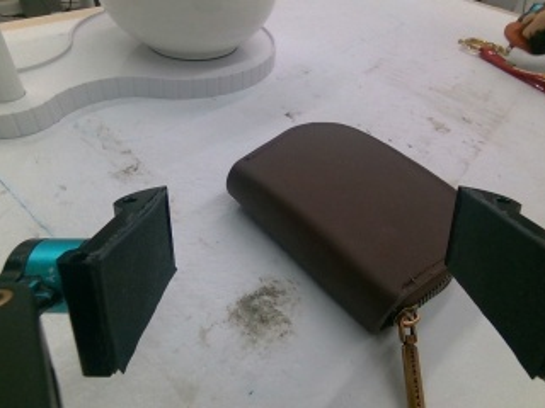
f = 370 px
Is the spot at pixel column 522, row 243 located more distant from the camera compared to the brown pouch at column 346, row 213? Answer: no
Is the spot at pixel column 334, row 22 located more distant from the camera compared to the spot at pixel column 413, row 186? Answer: yes
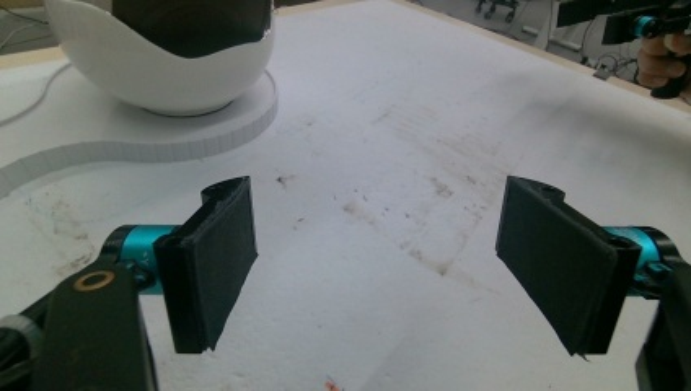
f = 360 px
Is the bowl at column 163, row 74 located more distant from the camera compared to the spot at pixel column 554, row 253? Answer: yes
Is the spot at pixel column 367, row 323 located more distant from the camera compared to the spot at pixel column 646, row 305? Answer: no
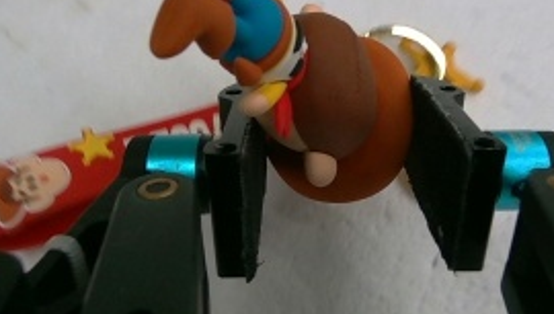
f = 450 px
Is the spot at pixel column 452, row 64 located more distant from the camera compared to the cowboy figurine at column 308, row 93? Answer: yes
Is the spot at pixel column 120, row 220 located more distant from the camera compared to the spot at pixel column 413, row 294? Answer: no
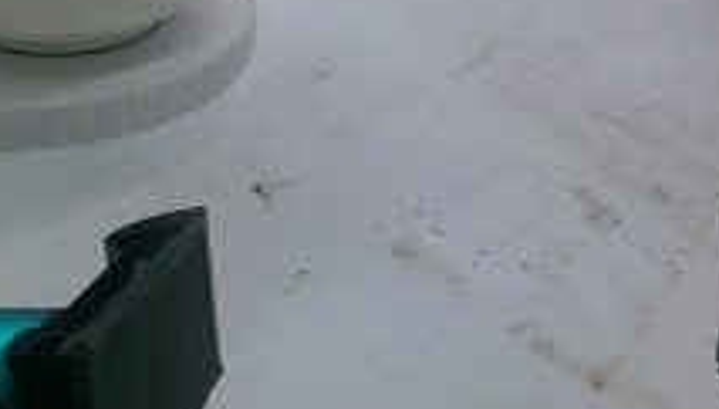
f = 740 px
Is the spot at pixel column 352, row 59 located more distant from the camera compared to the spot at pixel column 227, row 207? Answer: yes
Is the spot at pixel column 318, row 18 located more distant from the camera compared to the spot at pixel column 173, row 160? Answer: yes
